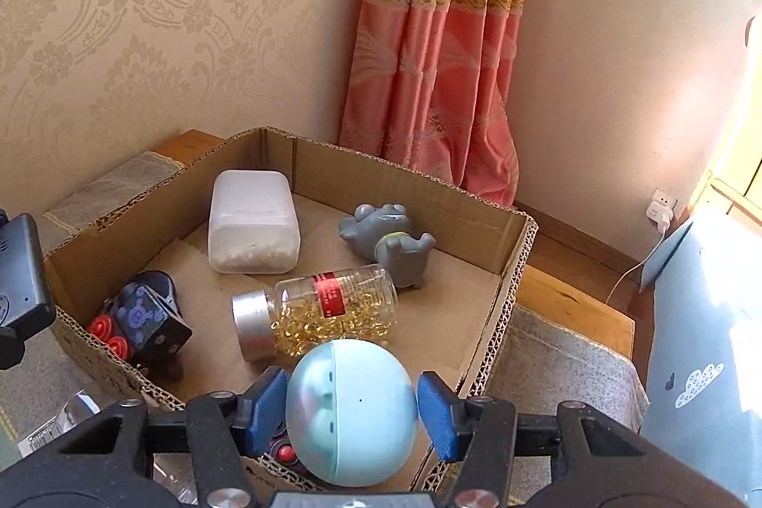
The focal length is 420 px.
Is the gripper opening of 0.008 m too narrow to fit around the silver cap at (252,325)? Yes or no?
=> yes
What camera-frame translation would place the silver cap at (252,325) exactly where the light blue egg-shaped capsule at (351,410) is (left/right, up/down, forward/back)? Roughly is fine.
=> right by 0.05 m, down by 0.01 m, back by 0.10 m
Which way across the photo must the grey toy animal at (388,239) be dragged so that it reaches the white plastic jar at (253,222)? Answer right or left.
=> left
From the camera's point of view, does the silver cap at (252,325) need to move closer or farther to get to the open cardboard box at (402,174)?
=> farther
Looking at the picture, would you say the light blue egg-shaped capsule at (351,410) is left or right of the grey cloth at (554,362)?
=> left
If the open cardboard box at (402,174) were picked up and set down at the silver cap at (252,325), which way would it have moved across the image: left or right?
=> left
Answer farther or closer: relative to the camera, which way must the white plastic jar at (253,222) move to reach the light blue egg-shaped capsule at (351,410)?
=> closer
